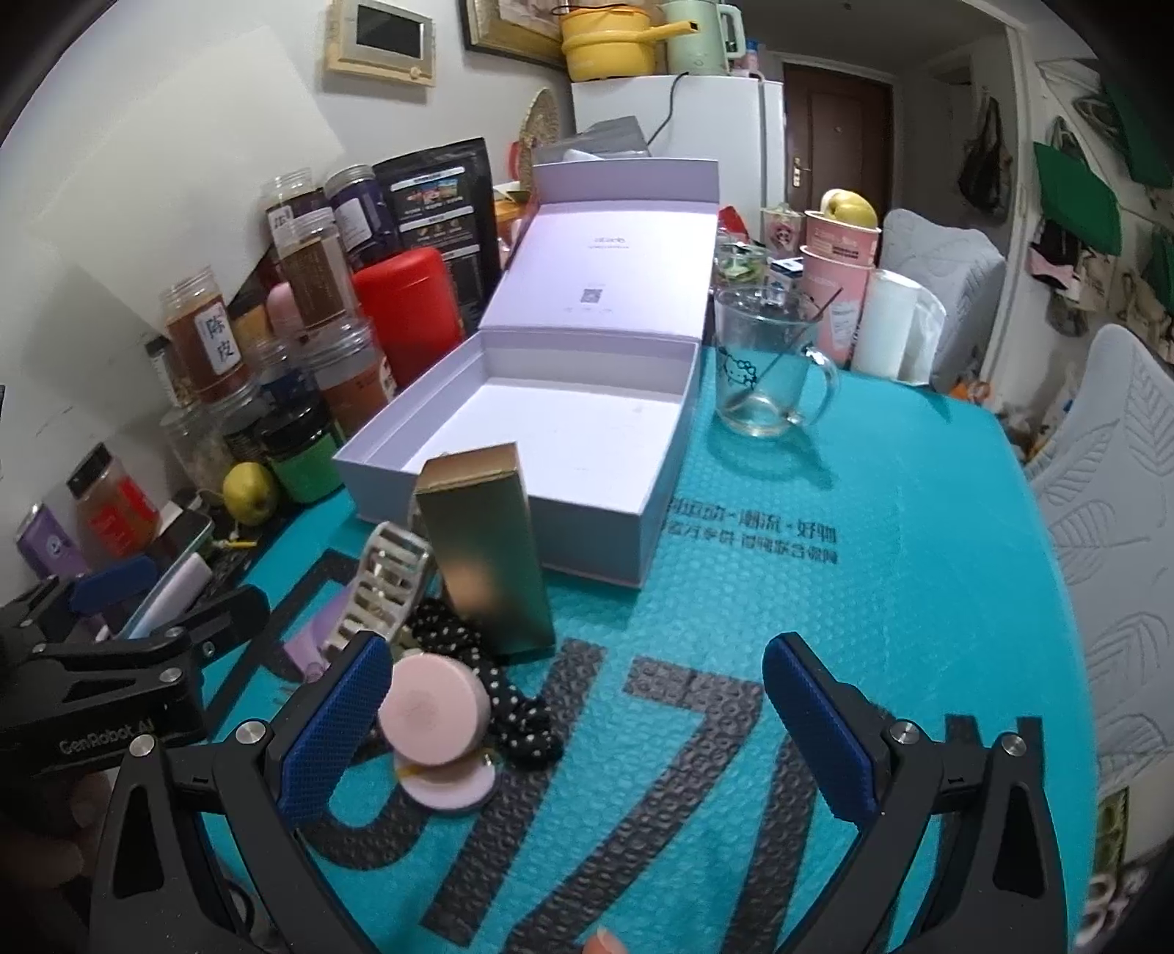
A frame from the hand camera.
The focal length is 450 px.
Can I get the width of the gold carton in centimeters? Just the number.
4.5

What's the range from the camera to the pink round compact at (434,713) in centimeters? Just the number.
16.9

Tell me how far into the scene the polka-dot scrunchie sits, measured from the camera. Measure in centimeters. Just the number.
18.0

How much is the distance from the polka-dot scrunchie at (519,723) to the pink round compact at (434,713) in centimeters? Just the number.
3.8

